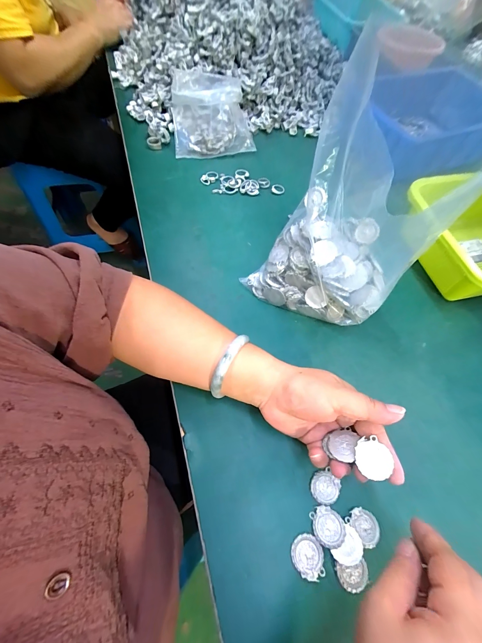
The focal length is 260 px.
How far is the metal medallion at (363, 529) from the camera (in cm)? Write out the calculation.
Edges: (352, 509), (377, 544)
True span ≈ 4.0 cm
Apparent span = √((377 - 352)² + (544 - 509)²) = 43 px
Distance = focal length · true span / apparent span = 260 · 4.0 / 43 = 24.2 cm
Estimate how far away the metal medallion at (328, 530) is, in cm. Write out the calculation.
Edges: (328, 506), (328, 549)
True span ≈ 3.9 cm
Apparent span = 549 - 506 = 43 px
Distance = focal length · true span / apparent span = 260 · 3.9 / 43 = 23.6 cm
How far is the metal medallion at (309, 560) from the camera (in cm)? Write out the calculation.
Edges: (307, 533), (308, 581)
True span ≈ 4.2 cm
Apparent span = √((308 - 307)² + (581 - 533)²) = 48 px
Distance = focal length · true span / apparent span = 260 · 4.2 / 48 = 22.8 cm
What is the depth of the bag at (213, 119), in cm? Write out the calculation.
Edges: (200, 70), (200, 158)
True span ≈ 16.1 cm
Apparent span = 158 - 70 = 88 px
Distance = focal length · true span / apparent span = 260 · 16.1 / 88 = 47.6 cm
